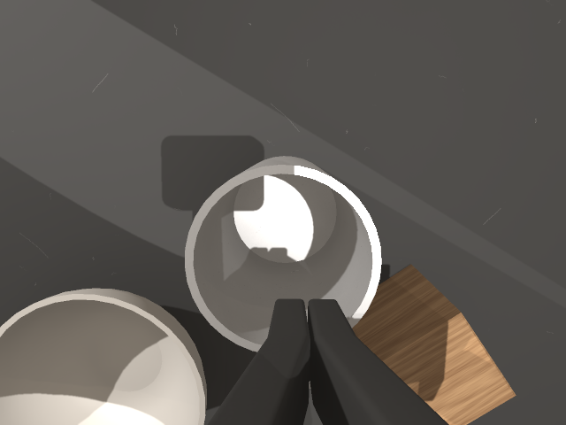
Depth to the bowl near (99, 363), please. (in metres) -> 0.265 m
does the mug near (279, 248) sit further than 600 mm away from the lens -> no
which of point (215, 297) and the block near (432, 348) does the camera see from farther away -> the block near (432, 348)
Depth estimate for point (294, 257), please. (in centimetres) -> 25.2 cm
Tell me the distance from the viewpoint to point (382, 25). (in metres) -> 0.234 m
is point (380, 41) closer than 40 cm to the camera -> yes
